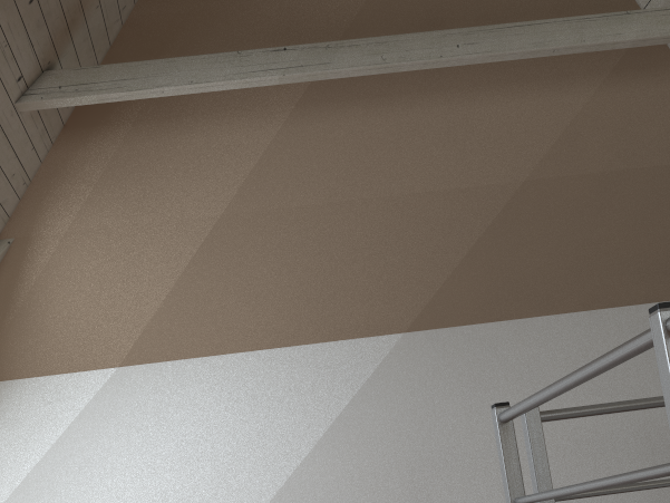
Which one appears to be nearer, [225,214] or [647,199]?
[225,214]

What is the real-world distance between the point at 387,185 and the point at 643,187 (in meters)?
0.88

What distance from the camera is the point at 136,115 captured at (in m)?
3.09

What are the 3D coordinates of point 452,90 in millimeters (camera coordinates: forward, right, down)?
(3232, 363, -493)

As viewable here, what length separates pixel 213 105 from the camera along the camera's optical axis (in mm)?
3118

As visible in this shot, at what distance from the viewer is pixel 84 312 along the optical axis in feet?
10.7

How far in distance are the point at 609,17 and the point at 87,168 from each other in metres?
1.60

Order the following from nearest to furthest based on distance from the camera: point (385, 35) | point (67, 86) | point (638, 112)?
point (67, 86)
point (385, 35)
point (638, 112)

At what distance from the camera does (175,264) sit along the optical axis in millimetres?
3256

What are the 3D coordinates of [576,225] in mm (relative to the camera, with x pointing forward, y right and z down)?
(3450, 819, -79)

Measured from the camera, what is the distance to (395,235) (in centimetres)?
335

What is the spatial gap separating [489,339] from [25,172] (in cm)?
166

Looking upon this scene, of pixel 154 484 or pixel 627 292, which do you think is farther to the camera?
pixel 627 292

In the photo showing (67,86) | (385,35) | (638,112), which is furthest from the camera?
(638,112)

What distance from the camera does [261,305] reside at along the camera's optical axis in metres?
3.35

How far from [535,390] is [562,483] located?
33 cm

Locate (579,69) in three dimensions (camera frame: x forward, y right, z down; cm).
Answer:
(328, 76, -56)

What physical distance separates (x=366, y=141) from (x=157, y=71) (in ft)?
2.48

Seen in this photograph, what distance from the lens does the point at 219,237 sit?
325 cm

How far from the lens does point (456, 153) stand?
3.30 meters

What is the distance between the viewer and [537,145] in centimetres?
334

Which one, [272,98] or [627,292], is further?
[627,292]

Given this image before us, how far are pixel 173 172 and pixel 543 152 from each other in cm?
121
